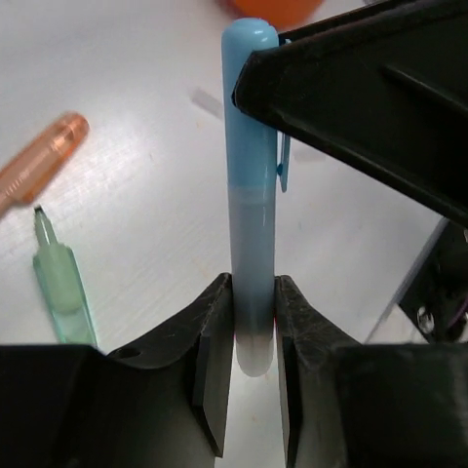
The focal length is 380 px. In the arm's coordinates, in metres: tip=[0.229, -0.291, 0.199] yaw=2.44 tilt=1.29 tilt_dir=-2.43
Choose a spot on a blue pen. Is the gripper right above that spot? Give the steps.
Blue pen: pixel (251, 140)
Going straight down, the gripper lands at: (147, 332)
Offset right in the image ≈ -0.029 m, ignoring height (the point only appears right of the landing spot because of the viewpoint)
Offset up in the image ≈ 0.022 m
Image right, in the arm's axes = (cos(yaw), sin(yaw)) = (cos(2.44), sin(2.44)) = (-0.764, 0.645)
Image up, in the arm's axes = (-sin(yaw), cos(yaw)) = (-0.645, -0.764)
Move = offset right × image right + offset up × image up = -0.029 × (-0.764, 0.645) + 0.022 × (-0.645, -0.764) = (0.008, -0.036) m
Goal = tip + move = (0.229, -0.291) + (0.008, -0.036) = (0.237, -0.327) m
Distance to move = √(0.008² + (-0.036)²) = 0.037 m
Lined up (within 0.02 m)? 0.037 ≥ 0.02, so no
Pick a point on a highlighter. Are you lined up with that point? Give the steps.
Highlighter: pixel (23, 177)
Going straight down, the gripper lands at: (147, 332)
Offset right in the image ≈ -0.104 m
Offset up in the image ≈ 0.100 m
Image right, in the arm's axes = (cos(yaw), sin(yaw)) = (cos(2.44), sin(2.44)) = (-0.764, 0.645)
Image up, in the arm's axes = (-sin(yaw), cos(yaw)) = (-0.645, -0.764)
Move = offset right × image right + offset up × image up = -0.104 × (-0.764, 0.645) + 0.100 × (-0.645, -0.764) = (0.015, -0.143) m
Goal = tip + move = (0.229, -0.291) + (0.015, -0.143) = (0.244, -0.434) m
Distance to move = √(0.015² + (-0.143)²) = 0.144 m
Lined up (within 0.02 m)? 0.144 ≥ 0.02, so no
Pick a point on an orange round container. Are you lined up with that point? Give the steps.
Orange round container: pixel (281, 19)
Going straight down, the gripper lands at: (147, 332)
Offset right in the image ≈ 0.098 m
Offset up in the image ≈ 0.344 m
Image right, in the arm's axes = (cos(yaw), sin(yaw)) = (cos(2.44), sin(2.44)) = (-0.764, 0.645)
Image up, in the arm's axes = (-sin(yaw), cos(yaw)) = (-0.645, -0.764)
Move = offset right × image right + offset up × image up = 0.098 × (-0.764, 0.645) + 0.344 × (-0.645, -0.764) = (-0.297, -0.200) m
Goal = tip + move = (0.229, -0.291) + (-0.297, -0.200) = (-0.068, -0.491) m
Distance to move = √((-0.297)² + (-0.200)²) = 0.358 m
Lined up (within 0.02 m)? 0.358 ≥ 0.02, so no
